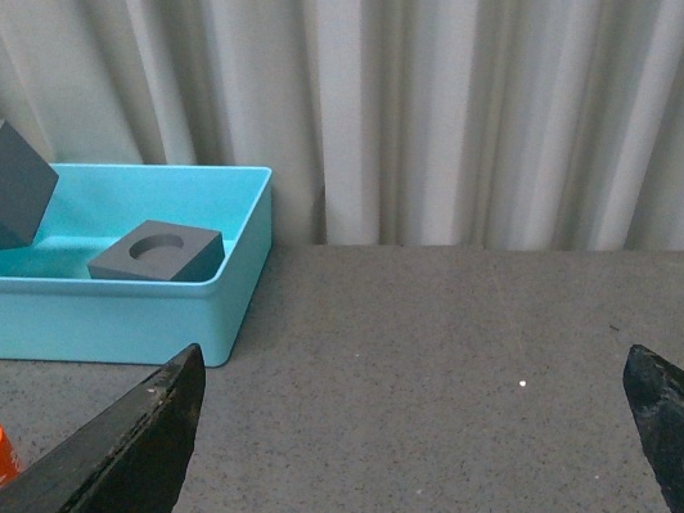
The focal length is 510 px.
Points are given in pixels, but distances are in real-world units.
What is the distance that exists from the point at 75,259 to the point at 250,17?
14.00 inches

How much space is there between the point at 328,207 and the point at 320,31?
21.1 centimetres

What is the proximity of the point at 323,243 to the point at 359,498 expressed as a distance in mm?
400

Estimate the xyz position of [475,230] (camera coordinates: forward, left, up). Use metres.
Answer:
(0.670, -0.176, 0.034)

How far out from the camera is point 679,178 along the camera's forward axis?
0.596 metres

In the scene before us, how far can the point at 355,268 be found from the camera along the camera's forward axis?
0.604 metres

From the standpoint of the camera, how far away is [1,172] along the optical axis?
1.571 feet

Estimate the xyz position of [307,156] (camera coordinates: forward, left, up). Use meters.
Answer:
(0.637, 0.042, 0.125)

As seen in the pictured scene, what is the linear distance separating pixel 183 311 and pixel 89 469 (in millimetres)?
376

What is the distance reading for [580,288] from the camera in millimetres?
557

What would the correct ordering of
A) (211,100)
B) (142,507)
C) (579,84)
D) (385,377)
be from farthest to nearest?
(211,100) > (579,84) > (385,377) > (142,507)

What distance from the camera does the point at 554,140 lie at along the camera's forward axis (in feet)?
1.870

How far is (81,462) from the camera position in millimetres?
69

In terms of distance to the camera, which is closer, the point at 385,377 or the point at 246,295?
the point at 385,377

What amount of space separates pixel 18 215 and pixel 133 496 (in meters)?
0.499

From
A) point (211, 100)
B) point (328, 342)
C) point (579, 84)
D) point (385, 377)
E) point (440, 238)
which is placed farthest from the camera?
point (440, 238)

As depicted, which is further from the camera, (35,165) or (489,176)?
(489,176)

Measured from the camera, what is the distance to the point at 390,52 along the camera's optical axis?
1.831 feet

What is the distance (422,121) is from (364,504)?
413mm

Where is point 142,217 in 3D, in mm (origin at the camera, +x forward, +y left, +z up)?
(655, 252, 49)

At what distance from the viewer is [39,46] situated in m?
0.539

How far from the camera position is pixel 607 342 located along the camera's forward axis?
1.586ft
